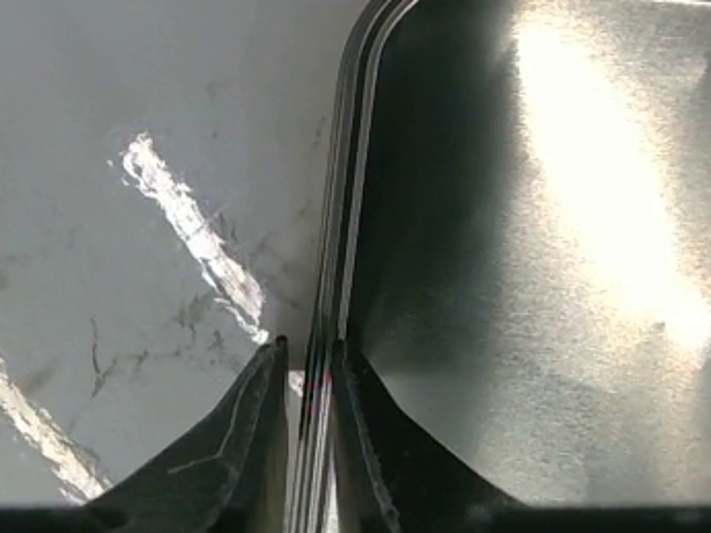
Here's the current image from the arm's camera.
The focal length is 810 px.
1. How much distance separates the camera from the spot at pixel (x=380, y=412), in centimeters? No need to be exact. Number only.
11
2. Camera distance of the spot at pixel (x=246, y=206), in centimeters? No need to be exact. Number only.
14
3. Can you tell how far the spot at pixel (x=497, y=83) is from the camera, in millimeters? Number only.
131
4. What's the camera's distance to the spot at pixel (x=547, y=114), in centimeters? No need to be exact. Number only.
13
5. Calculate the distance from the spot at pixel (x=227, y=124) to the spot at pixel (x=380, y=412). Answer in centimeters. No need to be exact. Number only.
6
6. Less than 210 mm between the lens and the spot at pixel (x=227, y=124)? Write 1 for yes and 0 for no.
1
